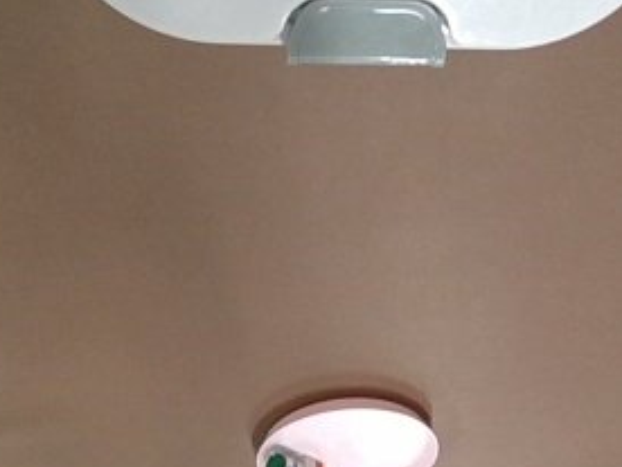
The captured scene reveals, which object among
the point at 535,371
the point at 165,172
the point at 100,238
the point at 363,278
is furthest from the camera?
the point at 535,371

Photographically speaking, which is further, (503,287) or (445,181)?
(503,287)

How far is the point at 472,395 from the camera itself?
82.3 cm

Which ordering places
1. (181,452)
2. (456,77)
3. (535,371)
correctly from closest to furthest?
1. (456,77)
2. (535,371)
3. (181,452)

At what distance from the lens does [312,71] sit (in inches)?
21.44

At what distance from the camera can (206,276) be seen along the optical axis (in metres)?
0.676

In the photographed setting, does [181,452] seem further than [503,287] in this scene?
Yes

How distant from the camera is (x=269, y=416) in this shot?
82.5 cm

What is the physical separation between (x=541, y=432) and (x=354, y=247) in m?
0.360

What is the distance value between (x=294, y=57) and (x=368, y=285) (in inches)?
14.45

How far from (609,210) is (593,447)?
37.3 centimetres

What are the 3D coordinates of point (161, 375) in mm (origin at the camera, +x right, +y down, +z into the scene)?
(-130, 125, 768)

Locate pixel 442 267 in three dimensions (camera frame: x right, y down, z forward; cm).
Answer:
(10.5, 2.7, 68.4)

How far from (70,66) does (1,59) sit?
0.128ft

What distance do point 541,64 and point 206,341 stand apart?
0.358m

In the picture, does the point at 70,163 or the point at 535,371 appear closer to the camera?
the point at 70,163

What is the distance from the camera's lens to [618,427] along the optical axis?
35.08 inches

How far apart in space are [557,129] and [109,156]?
0.982 feet

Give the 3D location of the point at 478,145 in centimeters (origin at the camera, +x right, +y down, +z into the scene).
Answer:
(11.5, -5.9, 59.6)

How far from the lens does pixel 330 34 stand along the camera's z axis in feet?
1.129

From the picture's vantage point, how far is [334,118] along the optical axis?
57.2cm

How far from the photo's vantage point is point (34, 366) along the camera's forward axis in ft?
2.441

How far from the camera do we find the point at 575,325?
75.5cm
